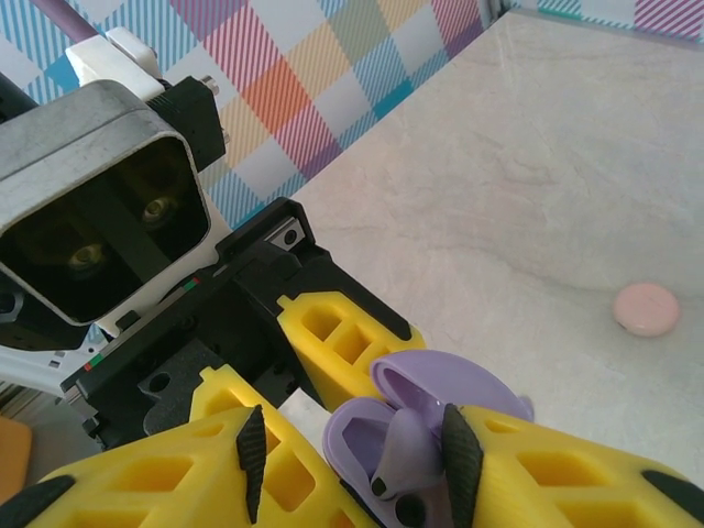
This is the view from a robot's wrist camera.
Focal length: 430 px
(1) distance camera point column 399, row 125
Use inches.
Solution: 27.4
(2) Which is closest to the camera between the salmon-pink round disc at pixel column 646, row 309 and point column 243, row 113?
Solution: salmon-pink round disc at pixel column 646, row 309
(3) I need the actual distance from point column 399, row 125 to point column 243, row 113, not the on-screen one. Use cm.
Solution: 24.8
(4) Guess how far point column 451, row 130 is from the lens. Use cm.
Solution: 63.8
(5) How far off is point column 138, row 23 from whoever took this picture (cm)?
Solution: 54.2
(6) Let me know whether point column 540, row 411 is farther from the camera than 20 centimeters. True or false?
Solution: true
